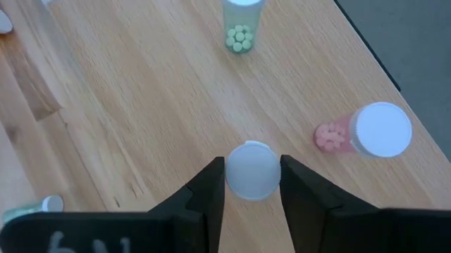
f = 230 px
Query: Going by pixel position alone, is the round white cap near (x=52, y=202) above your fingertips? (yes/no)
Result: no
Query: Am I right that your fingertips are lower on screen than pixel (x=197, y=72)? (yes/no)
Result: yes
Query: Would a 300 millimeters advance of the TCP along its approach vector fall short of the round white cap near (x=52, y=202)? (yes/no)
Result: no
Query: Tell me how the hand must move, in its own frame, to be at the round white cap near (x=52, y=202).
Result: left by 9.3 inches, then down by 5.4 inches, then forward by 5.5 inches
